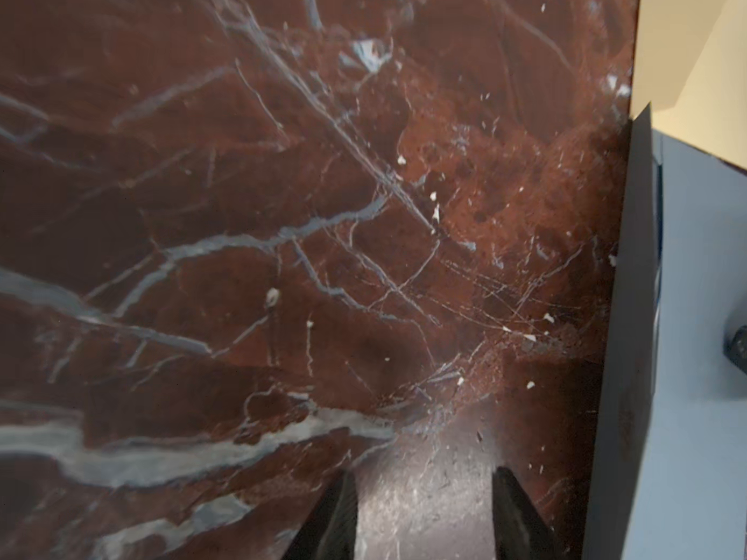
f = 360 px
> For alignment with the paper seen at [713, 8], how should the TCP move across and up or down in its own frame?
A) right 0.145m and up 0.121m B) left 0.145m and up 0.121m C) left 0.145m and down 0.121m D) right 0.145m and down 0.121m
A
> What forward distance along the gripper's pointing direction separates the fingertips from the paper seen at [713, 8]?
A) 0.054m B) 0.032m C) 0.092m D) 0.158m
D
